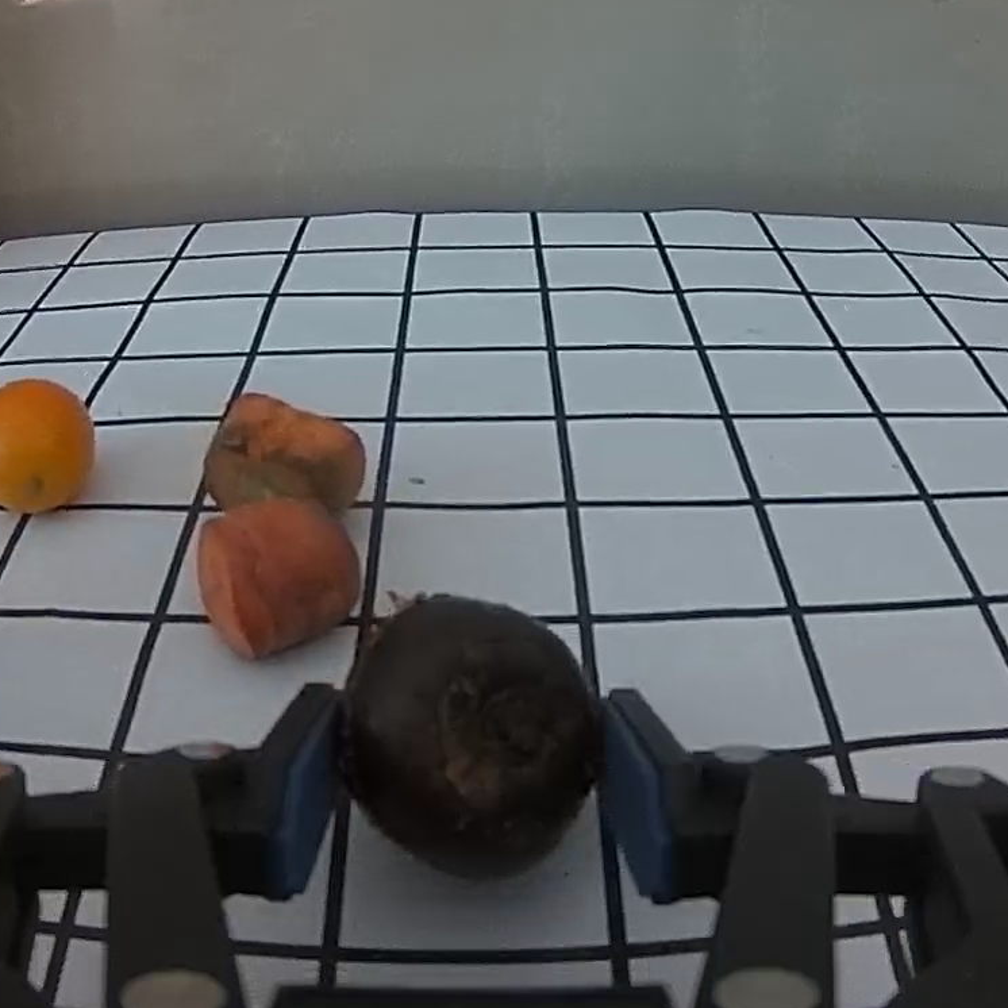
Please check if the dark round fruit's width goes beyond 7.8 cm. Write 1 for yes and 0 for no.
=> 0
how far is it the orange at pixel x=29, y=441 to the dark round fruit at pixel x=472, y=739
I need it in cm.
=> 15.9 cm
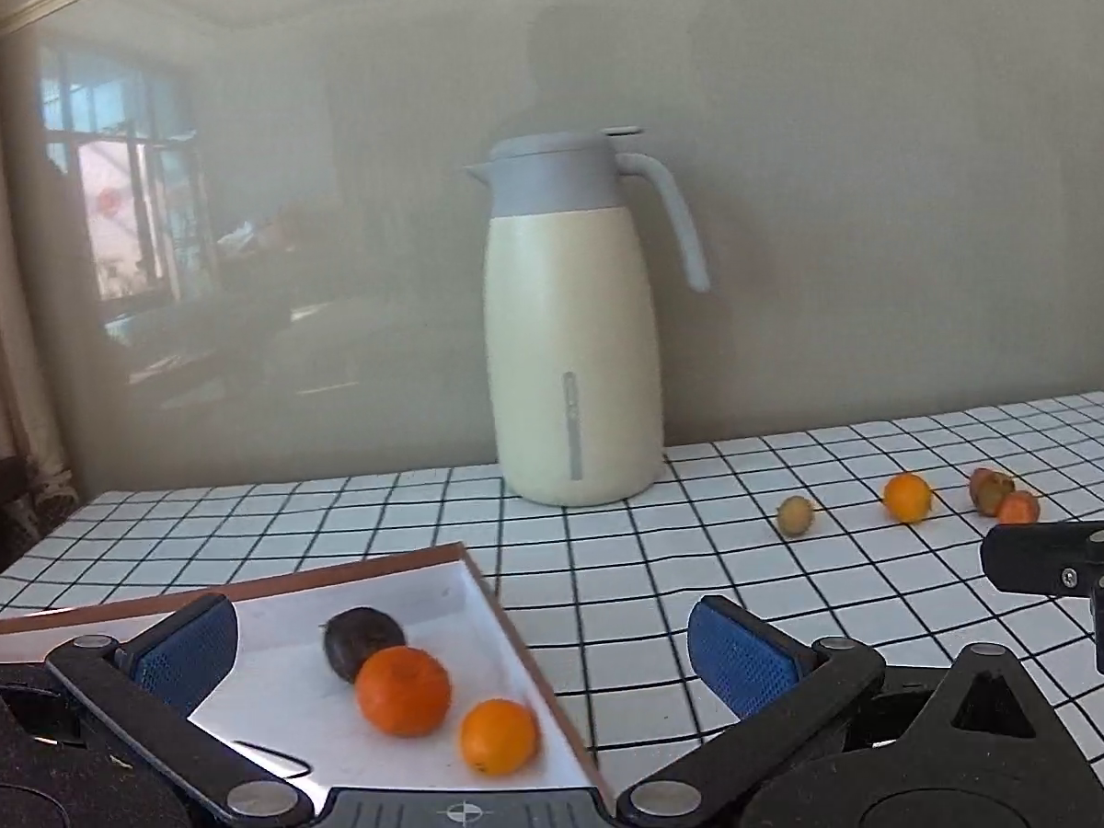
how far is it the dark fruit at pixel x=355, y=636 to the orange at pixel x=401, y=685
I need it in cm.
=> 5.1 cm
